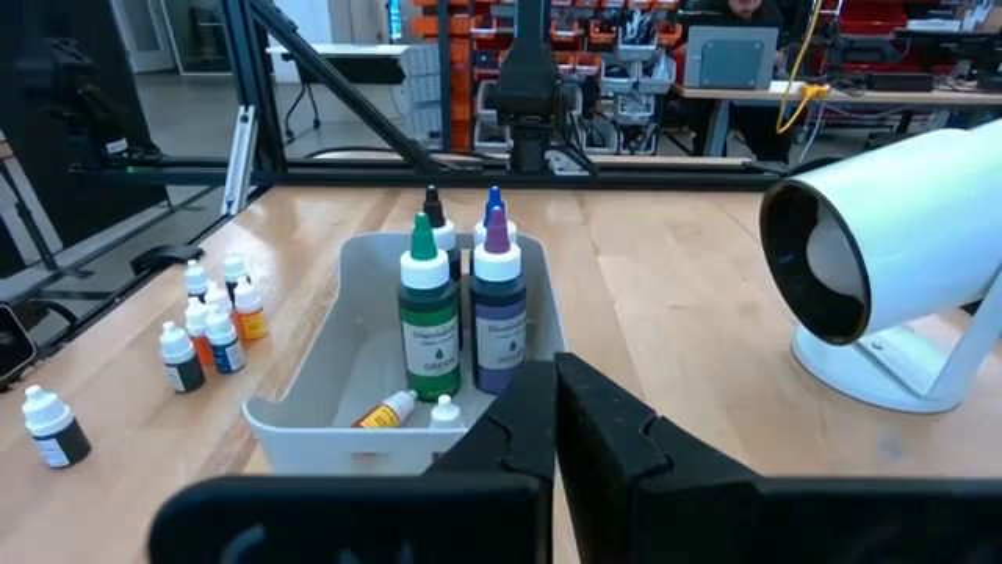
| the white-capped bottle at (60, 441) longest dimension | 0.049 m |
